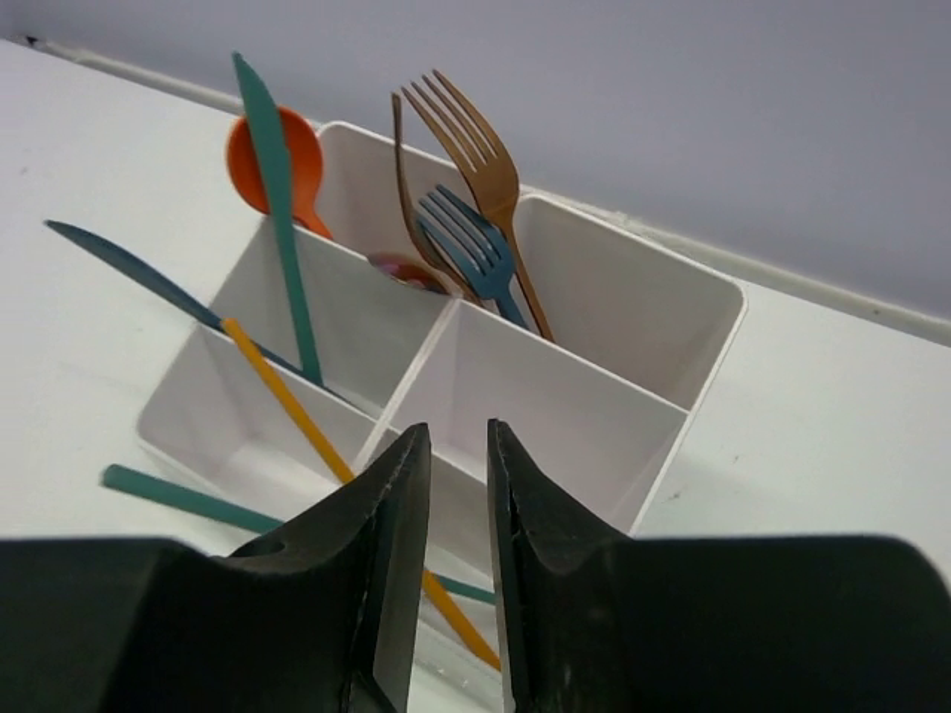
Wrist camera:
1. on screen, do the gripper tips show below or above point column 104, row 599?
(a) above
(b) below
a
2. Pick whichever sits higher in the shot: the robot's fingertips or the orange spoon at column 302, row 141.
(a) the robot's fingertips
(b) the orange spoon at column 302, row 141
b
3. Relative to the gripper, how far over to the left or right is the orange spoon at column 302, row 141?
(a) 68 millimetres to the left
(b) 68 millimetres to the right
a
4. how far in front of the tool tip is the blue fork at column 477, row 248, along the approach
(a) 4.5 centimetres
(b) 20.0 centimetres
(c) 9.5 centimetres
c
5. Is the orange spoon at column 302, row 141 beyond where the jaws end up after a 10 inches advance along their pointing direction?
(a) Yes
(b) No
b
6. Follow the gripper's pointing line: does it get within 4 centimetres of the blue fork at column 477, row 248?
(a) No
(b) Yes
b
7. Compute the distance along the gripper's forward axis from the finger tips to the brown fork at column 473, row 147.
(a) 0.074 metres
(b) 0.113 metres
b
